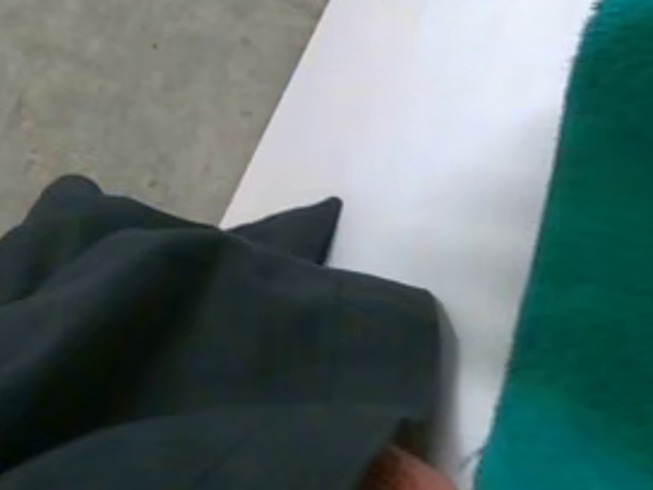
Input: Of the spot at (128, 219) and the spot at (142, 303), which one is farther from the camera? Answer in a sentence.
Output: The spot at (128, 219) is deeper.
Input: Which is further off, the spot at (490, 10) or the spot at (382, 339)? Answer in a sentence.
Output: The spot at (490, 10) is the farther one.
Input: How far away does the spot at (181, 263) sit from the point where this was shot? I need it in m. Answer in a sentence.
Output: The depth is 0.288 m.
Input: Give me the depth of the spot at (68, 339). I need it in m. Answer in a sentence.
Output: I'd say 0.261 m.
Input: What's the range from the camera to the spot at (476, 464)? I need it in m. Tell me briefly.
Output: Depth: 0.254 m.
